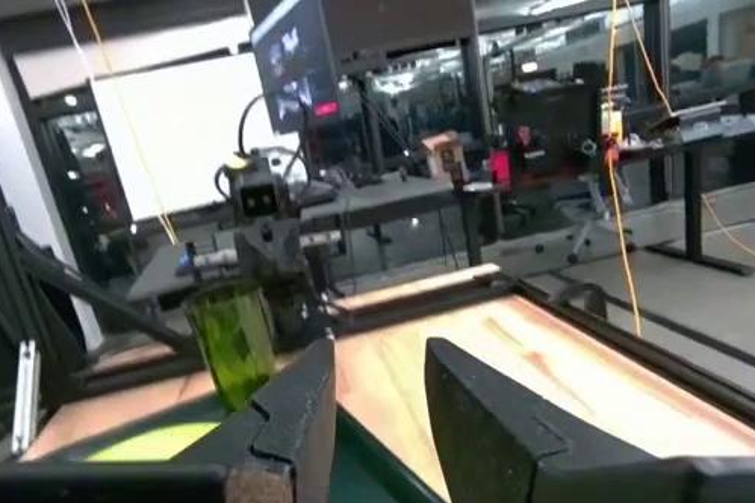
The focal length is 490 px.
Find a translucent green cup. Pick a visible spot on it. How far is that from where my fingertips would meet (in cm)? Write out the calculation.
Where the fingertips would meet: pixel (388, 355), depth ~ 10.9 cm
Translucent green cup: pixel (227, 315), depth ~ 51.6 cm
Forward = object depth - fingertip depth = 51.6 - 10.9 = 40.7 cm
Right of the fingertips ~ -12.9 cm
Down from the fingertips ~ 2.7 cm
Straight-line distance = sqrt(forward**2 + right**2 + down**2) = sqrt(40.7**2 + (-12.9)**2 + 2.7**2) = 42.8 cm
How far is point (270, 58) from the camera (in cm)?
135.6
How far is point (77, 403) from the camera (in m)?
0.725
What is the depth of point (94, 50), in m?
3.142
